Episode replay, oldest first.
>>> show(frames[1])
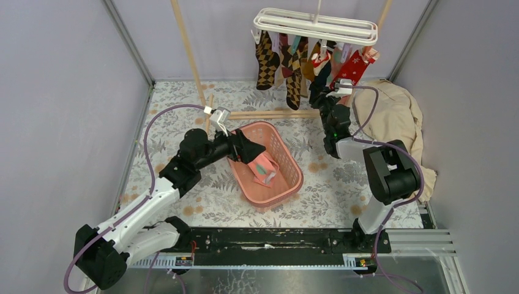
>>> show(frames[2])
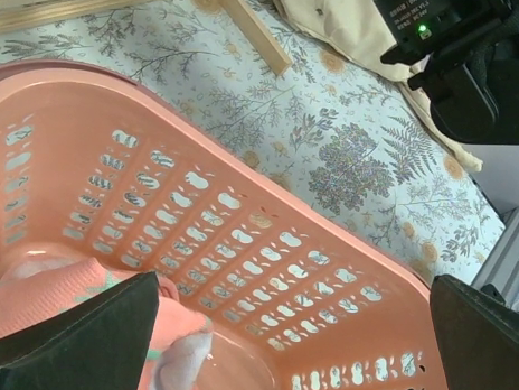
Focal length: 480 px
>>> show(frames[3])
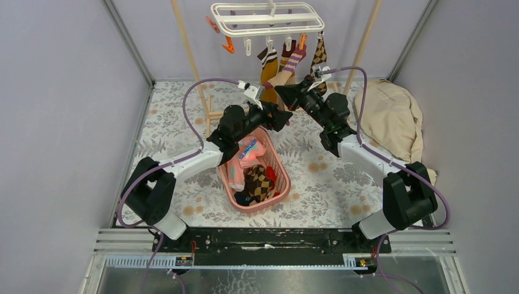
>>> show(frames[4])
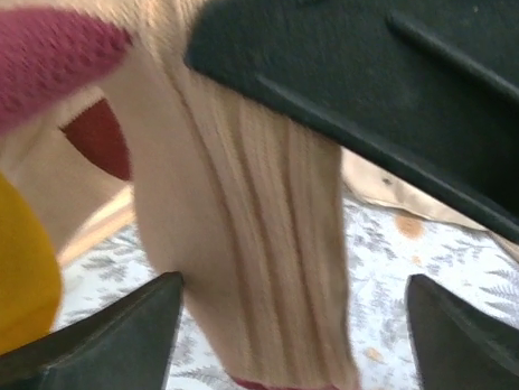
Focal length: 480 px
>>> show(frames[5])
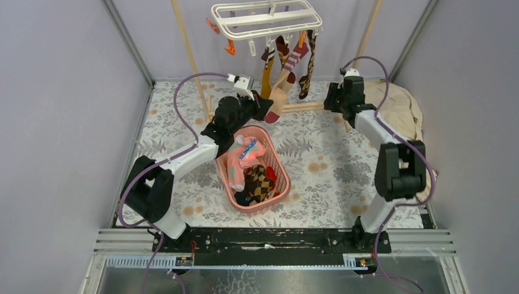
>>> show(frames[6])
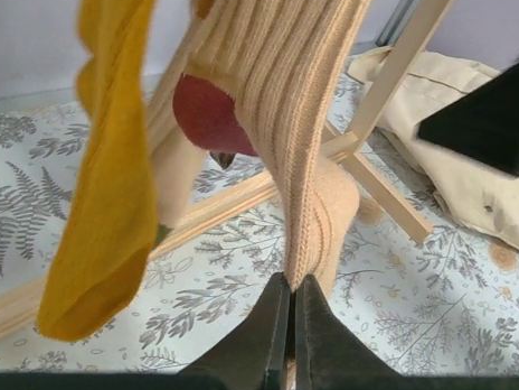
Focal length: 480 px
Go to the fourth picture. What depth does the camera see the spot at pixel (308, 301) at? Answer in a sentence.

The depth is 119 mm.

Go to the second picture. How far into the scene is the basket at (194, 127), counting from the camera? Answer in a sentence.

I'd estimate 259 mm.

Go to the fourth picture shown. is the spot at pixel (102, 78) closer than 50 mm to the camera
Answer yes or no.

No

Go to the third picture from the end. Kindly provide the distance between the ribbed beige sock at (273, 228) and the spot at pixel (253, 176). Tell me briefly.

Best guess: 14 mm.

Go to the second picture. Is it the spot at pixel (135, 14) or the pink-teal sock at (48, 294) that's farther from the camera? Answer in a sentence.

The spot at pixel (135, 14) sits farther back.

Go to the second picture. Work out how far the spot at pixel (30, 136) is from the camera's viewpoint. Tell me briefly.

Close to 244 mm.

